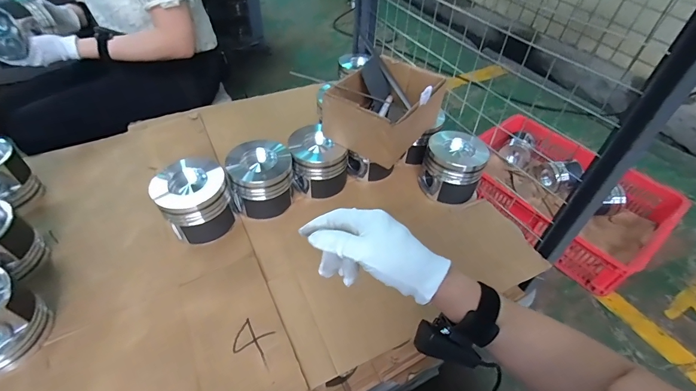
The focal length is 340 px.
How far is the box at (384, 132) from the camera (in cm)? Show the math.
Opposite edges: (333, 87), (429, 128)
Actual size: about 19.6 cm
Size in pixels = sqrt((429 - 333)^2 + (128 - 87)^2) = 104 px
Distance = focal length * actual size / size in pixels = 340 * 19.6 / 104 = 64.1 cm
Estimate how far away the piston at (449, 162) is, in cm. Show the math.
Opposite edges: (464, 132), (441, 202)
Actual size: about 14.6 cm
Size in pixels = sqrt((464 - 441)^2 + (202 - 132)^2) = 74 px
Distance = focal length * actual size / size in pixels = 340 * 14.6 / 74 = 67.1 cm
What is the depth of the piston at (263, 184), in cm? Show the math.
Opposite edges: (258, 140), (258, 219)
Actual size: about 14.6 cm
Size in pixels = 219 - 140 = 79 px
Distance = focal length * actual size / size in pixels = 340 * 14.6 / 79 = 62.8 cm
